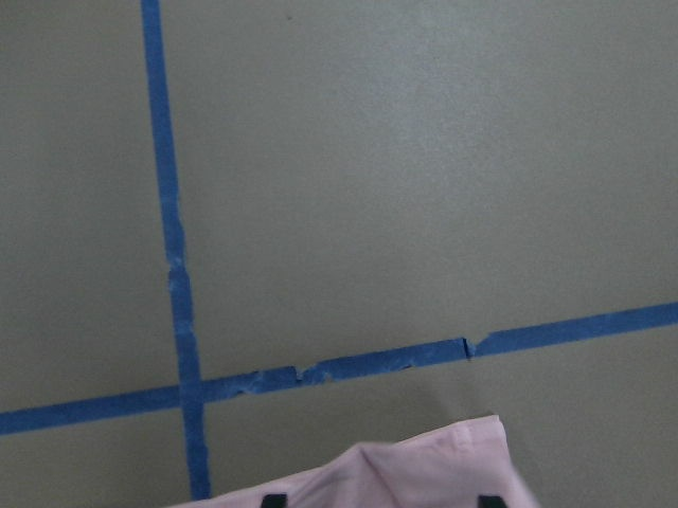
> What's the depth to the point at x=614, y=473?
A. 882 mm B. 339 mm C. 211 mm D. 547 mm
C. 211 mm
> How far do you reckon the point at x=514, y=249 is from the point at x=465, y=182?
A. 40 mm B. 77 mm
A. 40 mm
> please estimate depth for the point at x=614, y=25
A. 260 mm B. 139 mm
A. 260 mm
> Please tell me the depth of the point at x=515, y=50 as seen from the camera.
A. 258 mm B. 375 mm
A. 258 mm
